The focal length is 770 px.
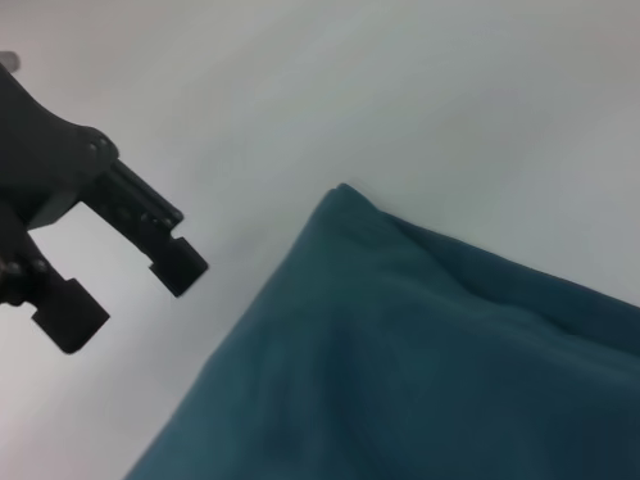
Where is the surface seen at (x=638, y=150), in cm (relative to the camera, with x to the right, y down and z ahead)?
(15.0, -4.2, 36.5)

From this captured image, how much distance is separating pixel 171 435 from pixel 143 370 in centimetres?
5.1

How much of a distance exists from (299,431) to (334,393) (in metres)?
0.02

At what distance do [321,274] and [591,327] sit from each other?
0.13 m

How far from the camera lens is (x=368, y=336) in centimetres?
36.1

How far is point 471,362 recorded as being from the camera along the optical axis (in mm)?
337

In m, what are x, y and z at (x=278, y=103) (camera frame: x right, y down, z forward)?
(-0.025, -0.084, 0.477)

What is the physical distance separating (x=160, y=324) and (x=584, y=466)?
22.8cm

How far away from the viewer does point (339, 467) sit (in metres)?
0.33

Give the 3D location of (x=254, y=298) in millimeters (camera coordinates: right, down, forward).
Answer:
(-34, 30, 400)

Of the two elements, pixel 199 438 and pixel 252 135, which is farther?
pixel 252 135

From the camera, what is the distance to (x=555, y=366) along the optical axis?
0.33 metres

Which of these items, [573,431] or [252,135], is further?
[252,135]

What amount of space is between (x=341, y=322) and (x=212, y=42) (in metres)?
0.25

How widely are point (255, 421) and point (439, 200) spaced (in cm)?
14.1

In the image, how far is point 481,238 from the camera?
373mm

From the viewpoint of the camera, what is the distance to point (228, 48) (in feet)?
1.72

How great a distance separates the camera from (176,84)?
0.52m

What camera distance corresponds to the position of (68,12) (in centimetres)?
61.7

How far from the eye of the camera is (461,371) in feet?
1.10

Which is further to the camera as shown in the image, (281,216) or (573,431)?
(281,216)
